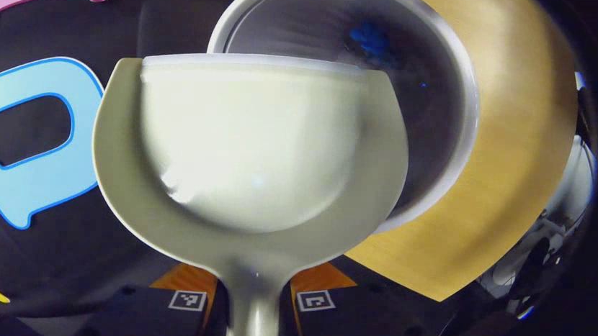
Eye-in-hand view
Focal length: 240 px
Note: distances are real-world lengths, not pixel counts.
Distance (the point at (x=354, y=295), the point at (x=336, y=314)): 1.5 centimetres.
the point at (x=318, y=319) camera depth: 6.3 centimetres.
more distant of the point at (x=354, y=295) / the point at (x=176, y=319): The point at (x=354, y=295).
distance the point at (x=176, y=319) to the point at (x=318, y=319): 4.8 centimetres.
